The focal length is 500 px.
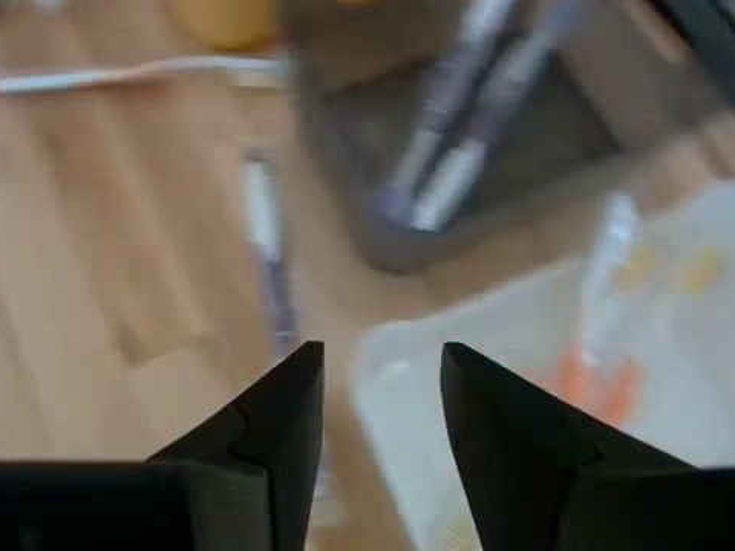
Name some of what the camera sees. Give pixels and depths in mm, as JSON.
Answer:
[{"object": "single toothbrush", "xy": [273, 262], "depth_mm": 259}]

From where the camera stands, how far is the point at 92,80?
0.275 meters

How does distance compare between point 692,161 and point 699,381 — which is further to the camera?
point 692,161

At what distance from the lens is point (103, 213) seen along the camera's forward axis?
10.28 inches

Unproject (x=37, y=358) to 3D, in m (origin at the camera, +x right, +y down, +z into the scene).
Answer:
(-0.164, 0.041, 0.234)

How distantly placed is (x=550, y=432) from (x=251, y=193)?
0.755 ft

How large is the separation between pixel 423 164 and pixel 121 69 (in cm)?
18.2

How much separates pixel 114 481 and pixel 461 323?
24.2 cm

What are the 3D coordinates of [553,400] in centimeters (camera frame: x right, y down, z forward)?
(2.9, 1.9, 7.8)

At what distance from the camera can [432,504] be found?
0.773 feet

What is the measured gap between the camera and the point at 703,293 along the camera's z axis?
0.290 meters

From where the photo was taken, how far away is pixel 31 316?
0.240 metres

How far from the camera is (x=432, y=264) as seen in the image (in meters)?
0.275

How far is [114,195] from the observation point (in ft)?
0.869

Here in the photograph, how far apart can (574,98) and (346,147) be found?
14.8 cm

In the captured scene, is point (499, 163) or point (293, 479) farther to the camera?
point (499, 163)

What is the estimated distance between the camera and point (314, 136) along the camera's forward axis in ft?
0.948

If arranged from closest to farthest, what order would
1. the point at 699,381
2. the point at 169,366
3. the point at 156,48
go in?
the point at 169,366
the point at 699,381
the point at 156,48
